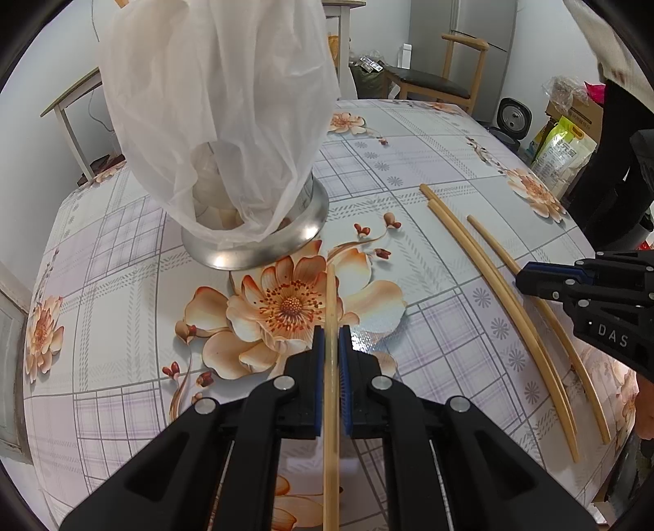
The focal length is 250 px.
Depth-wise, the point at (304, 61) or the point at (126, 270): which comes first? the point at (304, 61)
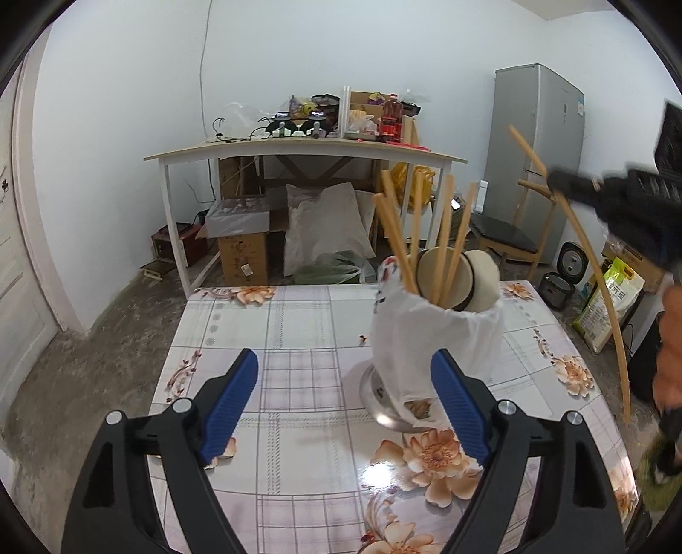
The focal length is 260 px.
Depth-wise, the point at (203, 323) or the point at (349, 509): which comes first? the point at (349, 509)
